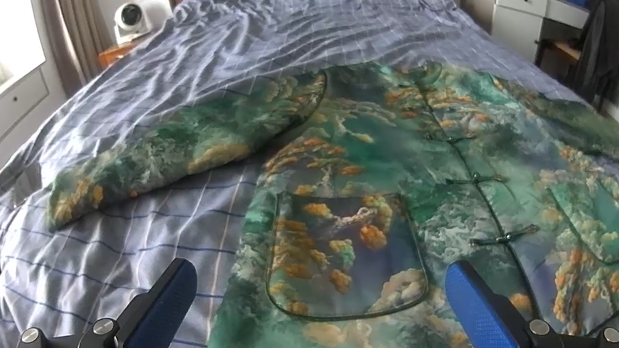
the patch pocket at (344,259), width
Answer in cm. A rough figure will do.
About 14 cm
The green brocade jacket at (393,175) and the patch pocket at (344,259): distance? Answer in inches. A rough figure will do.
About 5 in
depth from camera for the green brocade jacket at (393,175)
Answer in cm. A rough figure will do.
About 36 cm
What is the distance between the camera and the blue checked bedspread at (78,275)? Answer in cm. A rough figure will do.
About 26 cm
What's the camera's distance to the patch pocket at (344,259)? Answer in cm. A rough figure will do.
About 27 cm
